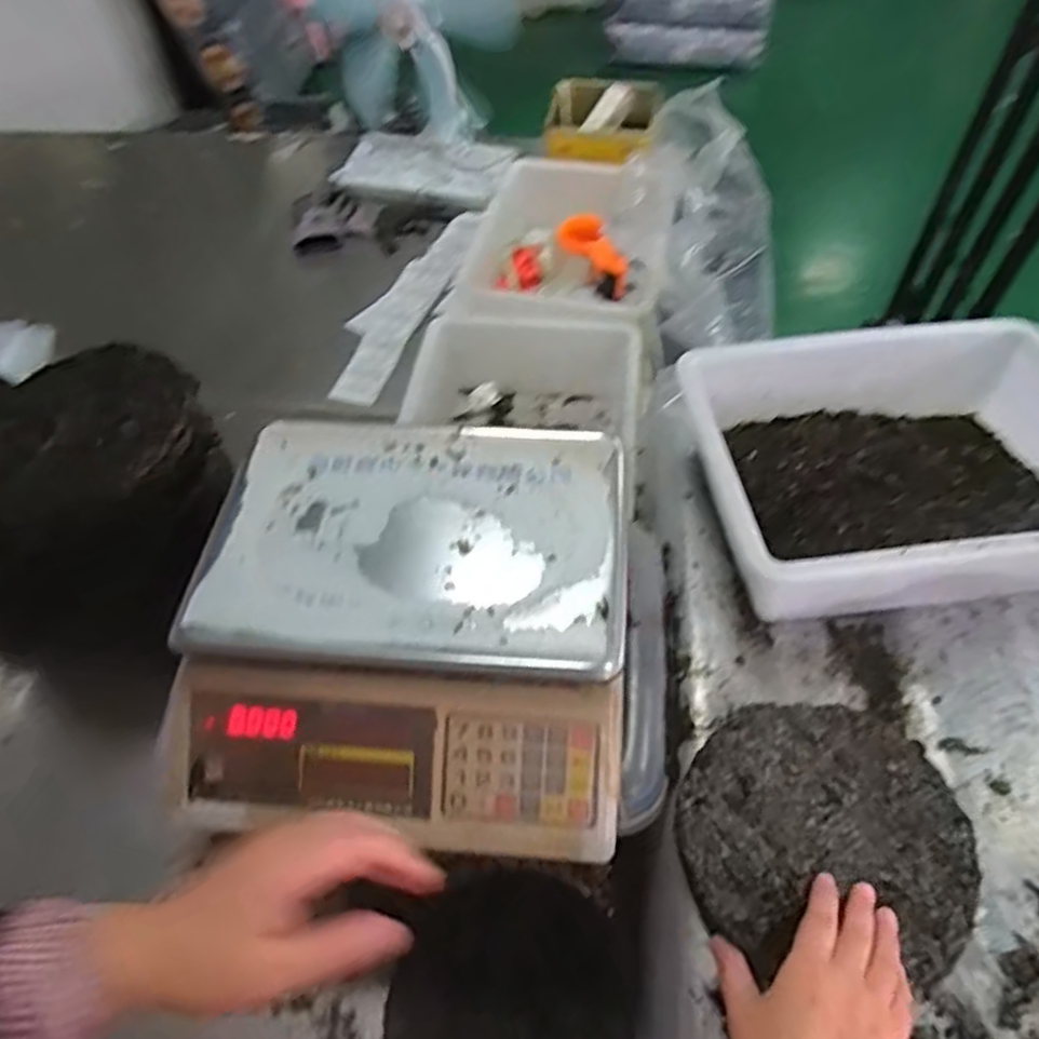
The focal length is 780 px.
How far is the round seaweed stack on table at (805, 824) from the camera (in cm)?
56.5
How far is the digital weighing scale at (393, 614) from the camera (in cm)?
61.6
